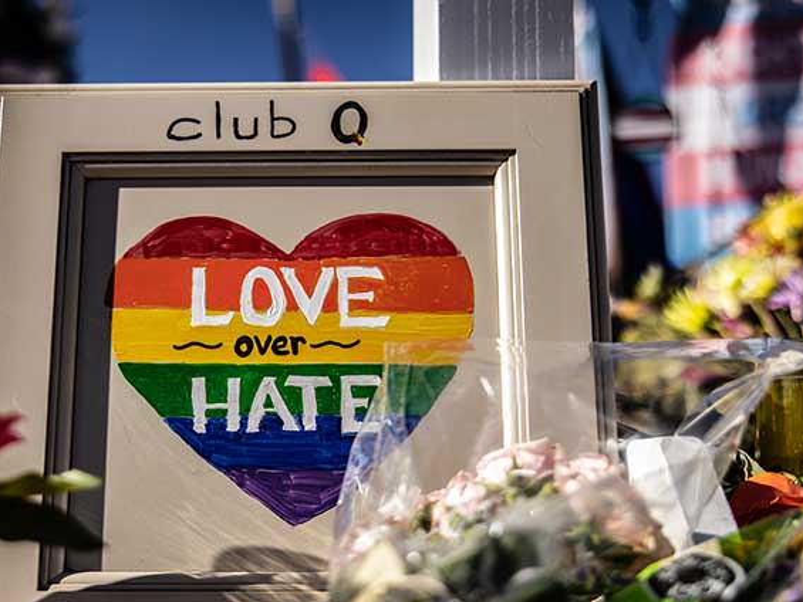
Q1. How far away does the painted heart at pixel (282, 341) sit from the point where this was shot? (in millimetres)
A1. 877 millimetres

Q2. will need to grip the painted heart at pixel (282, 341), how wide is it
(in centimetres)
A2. 20.8 centimetres

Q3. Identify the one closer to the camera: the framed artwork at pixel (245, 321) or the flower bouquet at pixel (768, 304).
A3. the framed artwork

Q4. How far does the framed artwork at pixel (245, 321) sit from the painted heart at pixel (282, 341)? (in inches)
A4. 1.0 inches

